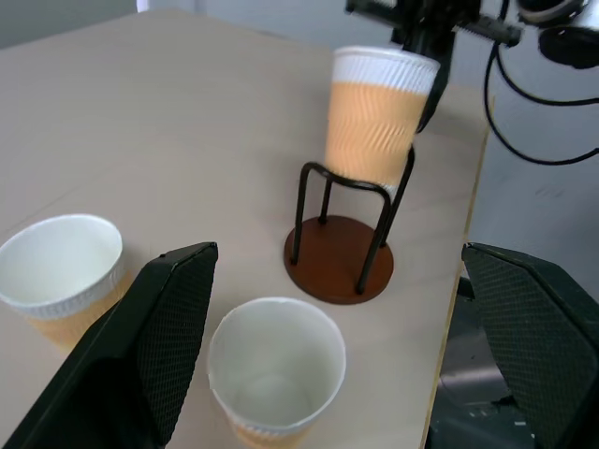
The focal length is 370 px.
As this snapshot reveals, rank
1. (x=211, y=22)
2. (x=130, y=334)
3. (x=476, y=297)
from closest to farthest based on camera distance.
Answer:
(x=130, y=334)
(x=476, y=297)
(x=211, y=22)

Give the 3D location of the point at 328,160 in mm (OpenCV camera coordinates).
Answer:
(21, -49, 277)

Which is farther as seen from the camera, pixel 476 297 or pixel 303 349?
pixel 303 349

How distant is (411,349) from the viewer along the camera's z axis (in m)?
0.301

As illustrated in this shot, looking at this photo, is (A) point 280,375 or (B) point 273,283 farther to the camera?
(B) point 273,283

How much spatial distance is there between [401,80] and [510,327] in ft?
0.601

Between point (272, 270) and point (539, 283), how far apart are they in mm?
282

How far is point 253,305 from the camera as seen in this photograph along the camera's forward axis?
0.698ft

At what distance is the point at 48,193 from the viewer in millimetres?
386

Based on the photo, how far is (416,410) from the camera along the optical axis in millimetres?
269

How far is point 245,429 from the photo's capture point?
0.182 meters

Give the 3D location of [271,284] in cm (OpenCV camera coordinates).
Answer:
(-2.5, 5.3, 33.3)

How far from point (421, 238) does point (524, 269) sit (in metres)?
0.321

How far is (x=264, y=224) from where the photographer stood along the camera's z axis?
382 millimetres

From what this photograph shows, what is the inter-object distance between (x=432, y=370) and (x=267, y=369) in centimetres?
13.4

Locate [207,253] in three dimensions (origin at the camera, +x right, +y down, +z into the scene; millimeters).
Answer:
(-24, 7, 94)

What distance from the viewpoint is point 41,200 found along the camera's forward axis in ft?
1.239

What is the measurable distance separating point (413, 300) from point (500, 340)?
0.259m

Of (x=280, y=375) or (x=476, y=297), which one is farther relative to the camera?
(x=280, y=375)

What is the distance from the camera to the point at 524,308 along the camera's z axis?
0.247 ft

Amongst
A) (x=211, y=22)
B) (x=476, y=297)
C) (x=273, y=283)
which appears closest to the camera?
(x=476, y=297)

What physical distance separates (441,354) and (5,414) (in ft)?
1.044

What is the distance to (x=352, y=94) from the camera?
23.8cm
